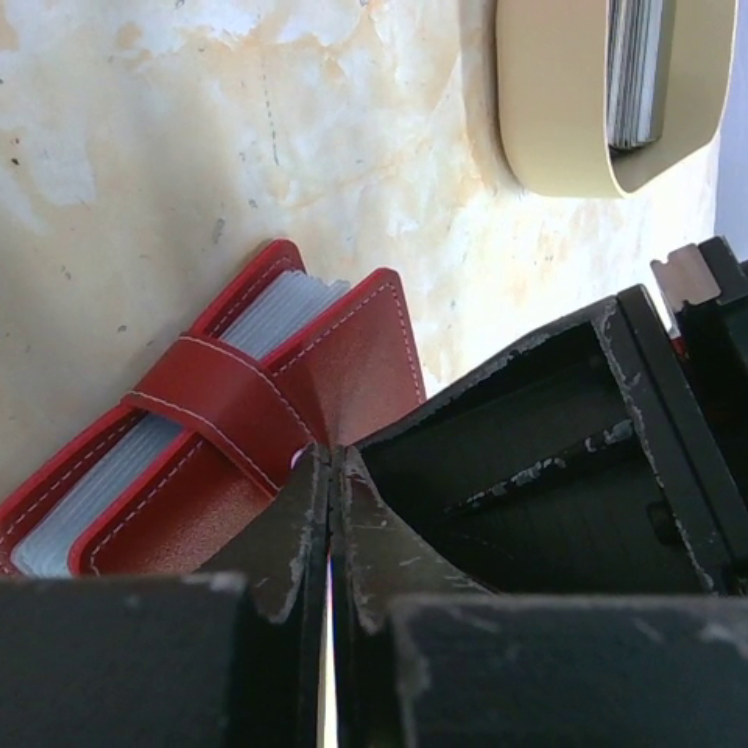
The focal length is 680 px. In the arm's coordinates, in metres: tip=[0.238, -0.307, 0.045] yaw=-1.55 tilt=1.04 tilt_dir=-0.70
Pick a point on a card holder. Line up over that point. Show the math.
Card holder: pixel (203, 421)
Where the gripper would land: (328, 461)
Gap right in the image ≈ -0.025 m
Gap up in the image ≈ 0.012 m
Image right, in the arm's axes = (cos(yaw), sin(yaw)) = (cos(-1.55), sin(-1.55)) = (0.021, -1.000)
Image up, in the arm's axes = (-sin(yaw), cos(yaw)) = (1.000, 0.021)
Move = gap right × image right + gap up × image up = -0.025 × (0.021, -1.000) + 0.012 × (1.000, 0.021) = (0.011, 0.025) m
Target = tip + move = (0.238, -0.307) + (0.011, 0.025) = (0.249, -0.282) m
Distance to move = √(0.011² + 0.025²) = 0.027 m
Lined up before the move (within 0.02 m)? 0.027 ≥ 0.02, so no
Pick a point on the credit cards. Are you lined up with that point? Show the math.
Credit cards: pixel (636, 64)
Where the gripper would land: (328, 461)
Gap right in the image ≈ 0.223 m
Gap up in the image ≈ 0.133 m
Image right, in the arm's axes = (cos(yaw), sin(yaw)) = (cos(-1.55), sin(-1.55)) = (0.021, -1.000)
Image up, in the arm's axes = (-sin(yaw), cos(yaw)) = (1.000, 0.021)
Move = gap right × image right + gap up × image up = 0.223 × (0.021, -1.000) + 0.133 × (1.000, 0.021) = (0.138, -0.220) m
Target = tip + move = (0.238, -0.307) + (0.138, -0.220) = (0.376, -0.527) m
Distance to move = √(0.138² + (-0.220)²) = 0.260 m
Lined up (within 0.02 m)? 0.260 ≥ 0.02, so no
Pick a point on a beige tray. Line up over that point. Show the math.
Beige tray: pixel (553, 133)
Where the gripper would land: (328, 461)
Gap right in the image ≈ 0.132 m
Gap up in the image ≈ 0.090 m
Image right, in the arm's axes = (cos(yaw), sin(yaw)) = (cos(-1.55), sin(-1.55)) = (0.021, -1.000)
Image up, in the arm's axes = (-sin(yaw), cos(yaw)) = (1.000, 0.021)
Move = gap right × image right + gap up × image up = 0.132 × (0.021, -1.000) + 0.090 × (1.000, 0.021) = (0.093, -0.130) m
Target = tip + move = (0.238, -0.307) + (0.093, -0.130) = (0.331, -0.437) m
Distance to move = √(0.093² + (-0.130)²) = 0.160 m
Lined up before the move (within 0.02 m)? 0.160 ≥ 0.02, so no
